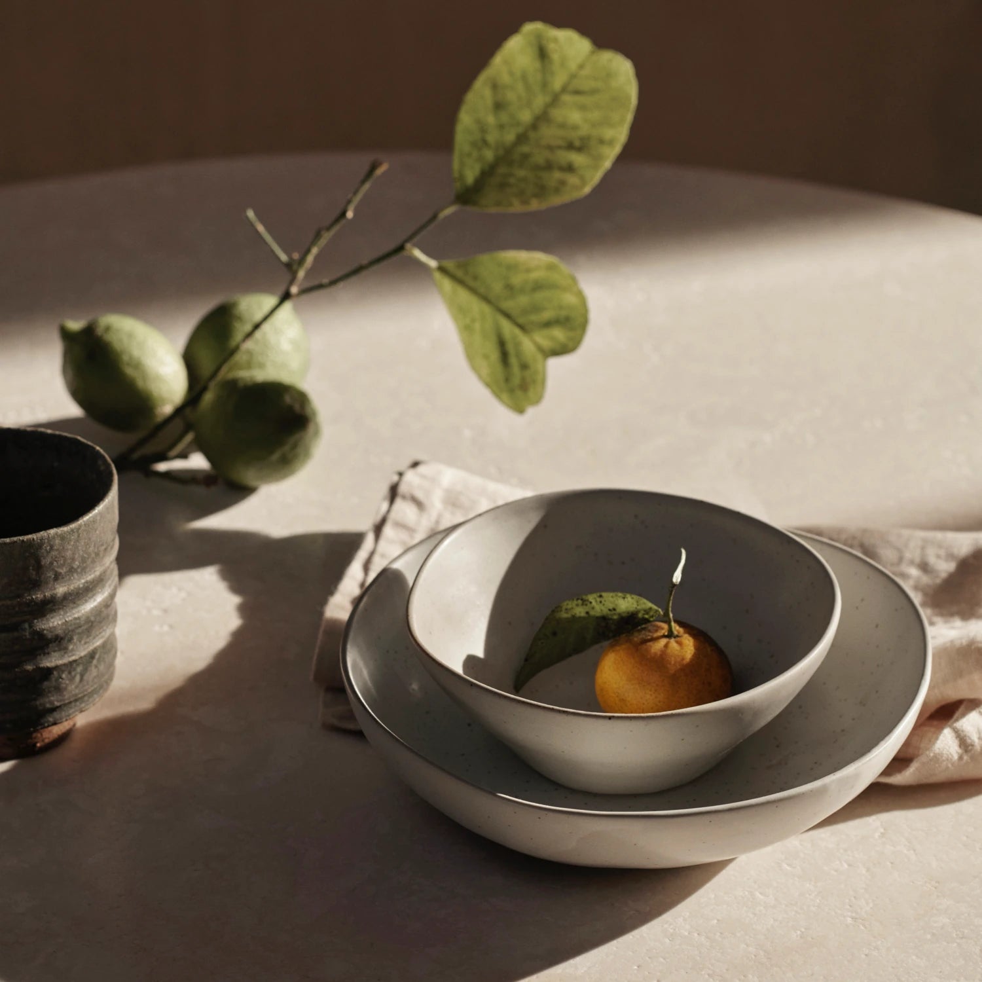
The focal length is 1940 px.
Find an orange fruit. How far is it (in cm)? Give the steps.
Location: (662, 670)
Edges: (594, 677), (728, 663)
Size in pixels = sqrt((728 - 594)^2 + (677 - 663)^2) = 135 px
Real size: about 5.2 cm
Depth = focal length * real size / size in pixels = 1940 * 5.2 / 135 = 74.7 cm
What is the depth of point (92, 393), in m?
0.99
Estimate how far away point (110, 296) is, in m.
1.25
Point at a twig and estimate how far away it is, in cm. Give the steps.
Location: (287, 296)
Edges: (122, 469), (387, 166)
Size in pixels = sqrt((387 - 122)^2 + (469 - 166)^2) = 403 px
Real size: about 18.9 cm
Depth = focal length * real size / size in pixels = 1940 * 18.9 / 403 = 91.0 cm
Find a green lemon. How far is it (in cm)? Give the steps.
Location: (122, 371)
Edges: (61, 330), (176, 408)
Size in pixels = sqrt((176 - 61)^2 + (408 - 330)^2) = 139 px
Real size: about 7.1 cm
Depth = focal length * real size / size in pixels = 1940 * 7.1 / 139 = 99.1 cm
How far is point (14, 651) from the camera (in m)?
0.75
